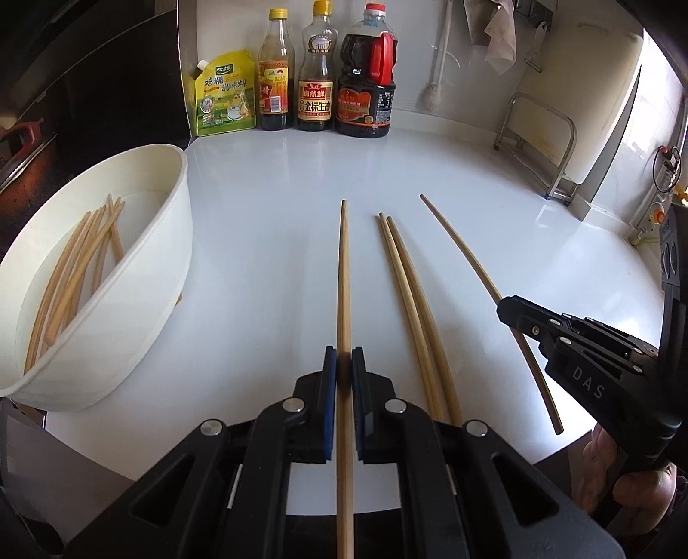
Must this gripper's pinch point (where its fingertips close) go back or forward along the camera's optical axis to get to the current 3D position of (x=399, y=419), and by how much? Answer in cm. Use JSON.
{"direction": "back", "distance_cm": 5.8}

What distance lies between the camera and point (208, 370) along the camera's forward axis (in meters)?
0.151

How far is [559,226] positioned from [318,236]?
38.3cm

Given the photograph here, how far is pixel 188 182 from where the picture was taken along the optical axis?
0.958ft

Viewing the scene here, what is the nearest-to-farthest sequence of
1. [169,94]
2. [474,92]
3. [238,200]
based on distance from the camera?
[238,200] < [169,94] < [474,92]

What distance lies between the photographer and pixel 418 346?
172mm

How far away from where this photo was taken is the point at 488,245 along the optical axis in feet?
0.827

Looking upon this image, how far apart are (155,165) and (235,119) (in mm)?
268

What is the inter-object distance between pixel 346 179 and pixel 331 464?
0.292 m

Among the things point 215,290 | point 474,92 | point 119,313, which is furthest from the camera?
point 474,92

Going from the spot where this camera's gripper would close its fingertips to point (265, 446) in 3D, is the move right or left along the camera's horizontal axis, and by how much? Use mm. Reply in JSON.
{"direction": "left", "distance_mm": 21}

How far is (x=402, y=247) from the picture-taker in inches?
9.06

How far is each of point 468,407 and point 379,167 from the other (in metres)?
0.309

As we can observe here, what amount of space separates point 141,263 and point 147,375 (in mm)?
86

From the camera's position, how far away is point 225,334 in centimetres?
16.9

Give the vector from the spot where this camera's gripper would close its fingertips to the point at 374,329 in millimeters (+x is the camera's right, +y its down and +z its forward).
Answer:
(22, -6, 52)

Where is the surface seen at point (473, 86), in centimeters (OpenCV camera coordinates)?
(27.5, -42.9, 38.6)

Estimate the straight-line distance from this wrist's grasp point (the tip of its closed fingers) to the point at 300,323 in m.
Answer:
0.059

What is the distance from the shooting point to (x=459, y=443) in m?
0.065

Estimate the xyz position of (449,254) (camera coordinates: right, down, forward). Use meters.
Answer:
(0.100, -0.032, 0.235)

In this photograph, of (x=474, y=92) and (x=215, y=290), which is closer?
(x=215, y=290)

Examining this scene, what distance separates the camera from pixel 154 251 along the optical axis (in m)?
0.122

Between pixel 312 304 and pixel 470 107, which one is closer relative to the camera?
pixel 312 304

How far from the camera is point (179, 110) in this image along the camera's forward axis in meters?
0.332

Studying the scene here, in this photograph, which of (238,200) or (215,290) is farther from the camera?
(238,200)

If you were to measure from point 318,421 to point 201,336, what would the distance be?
0.131 m

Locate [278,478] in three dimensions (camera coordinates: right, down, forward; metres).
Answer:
(-0.015, 0.045, 0.049)
